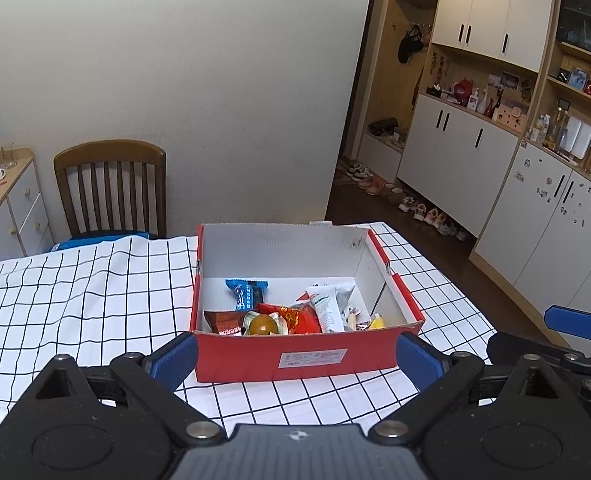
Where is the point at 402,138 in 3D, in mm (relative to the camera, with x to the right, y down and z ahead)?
(945, -909, 2645)

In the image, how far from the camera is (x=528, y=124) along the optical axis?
154.4cm

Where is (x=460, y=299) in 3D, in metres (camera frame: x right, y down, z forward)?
(0.330, 0.116, 0.573)

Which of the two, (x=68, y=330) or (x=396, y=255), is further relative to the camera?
(x=396, y=255)

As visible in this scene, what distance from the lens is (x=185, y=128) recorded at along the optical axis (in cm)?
108.1

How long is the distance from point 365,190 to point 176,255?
2421 mm

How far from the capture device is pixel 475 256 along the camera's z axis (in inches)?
80.36

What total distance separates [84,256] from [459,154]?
2306mm

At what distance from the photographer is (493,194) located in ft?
6.060

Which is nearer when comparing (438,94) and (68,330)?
(68,330)

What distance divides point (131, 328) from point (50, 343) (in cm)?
13.4

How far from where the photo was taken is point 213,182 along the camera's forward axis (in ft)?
4.124

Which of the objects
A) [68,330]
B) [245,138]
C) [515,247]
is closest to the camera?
[68,330]

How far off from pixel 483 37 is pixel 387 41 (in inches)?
44.29

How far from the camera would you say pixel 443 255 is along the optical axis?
211.1 cm

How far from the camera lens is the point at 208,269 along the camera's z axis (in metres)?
0.512

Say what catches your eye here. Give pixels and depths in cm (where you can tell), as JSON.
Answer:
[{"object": "red cardboard box", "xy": [301, 358], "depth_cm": 35.7}, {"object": "checked tablecloth", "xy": [65, 298], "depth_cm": 42.1}, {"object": "blue packet", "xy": [246, 293], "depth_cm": 45.6}, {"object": "wooden chair", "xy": [110, 187], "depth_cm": 104.7}, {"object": "floor", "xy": [394, 219]}, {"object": "white packet", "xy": [327, 311], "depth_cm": 40.6}]

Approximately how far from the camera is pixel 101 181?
1.024 metres
